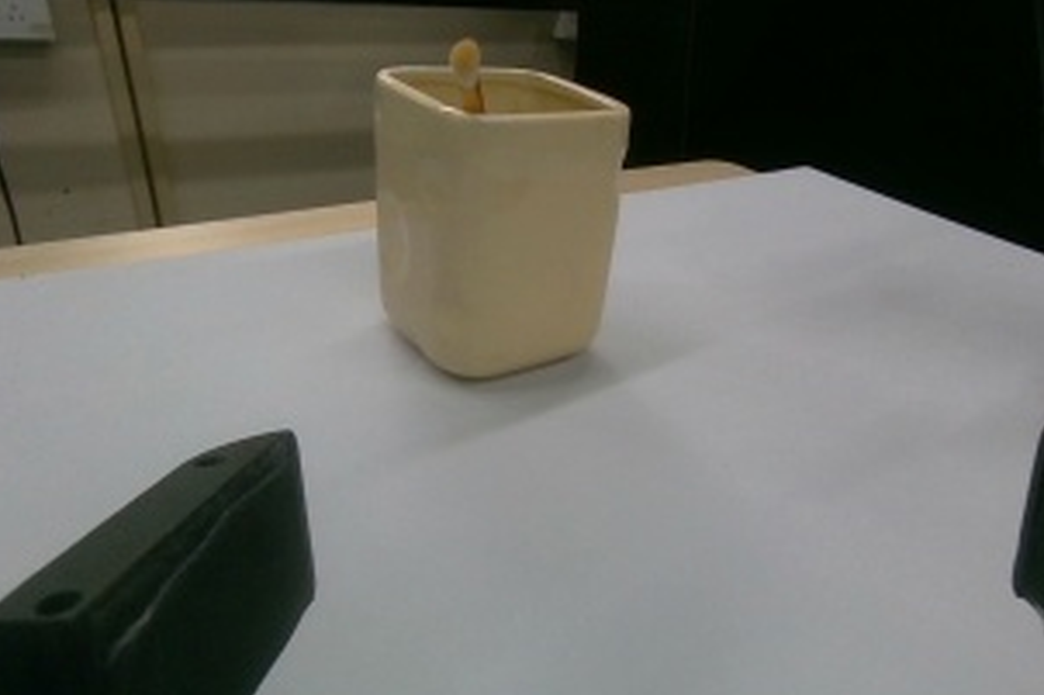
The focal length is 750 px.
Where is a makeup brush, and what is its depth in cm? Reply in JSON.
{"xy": [468, 53], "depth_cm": 23.5}
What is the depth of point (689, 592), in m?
0.231
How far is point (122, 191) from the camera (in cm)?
129.5
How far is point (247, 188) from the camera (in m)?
1.446
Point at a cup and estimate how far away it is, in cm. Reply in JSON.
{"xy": [499, 178], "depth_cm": 26.3}
